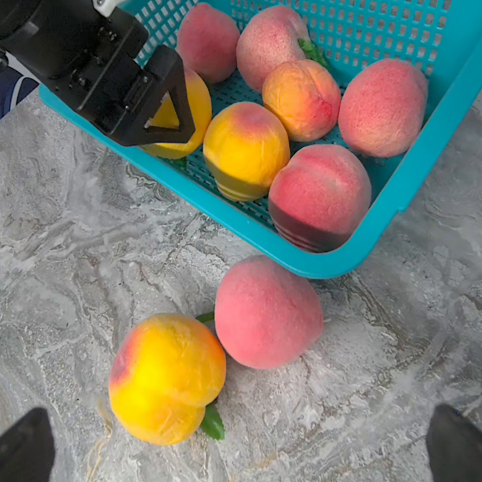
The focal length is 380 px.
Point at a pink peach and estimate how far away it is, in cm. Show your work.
Position in the image: (274, 31)
Opposite edges: (238, 67), (303, 19)
Apparent size = √((303 - 238)² + (67 - 19)²) = 81 px
Actual size ≈ 7.8 cm
Depth = focal length × actual size / apparent size = 380 × 7.8 / 81 = 36.6 cm
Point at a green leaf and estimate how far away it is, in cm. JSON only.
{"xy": [213, 428], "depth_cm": 28.3}
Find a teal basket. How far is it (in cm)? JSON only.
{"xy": [428, 15], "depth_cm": 32.1}
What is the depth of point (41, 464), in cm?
8.9
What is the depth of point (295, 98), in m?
0.33
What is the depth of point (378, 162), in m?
0.35
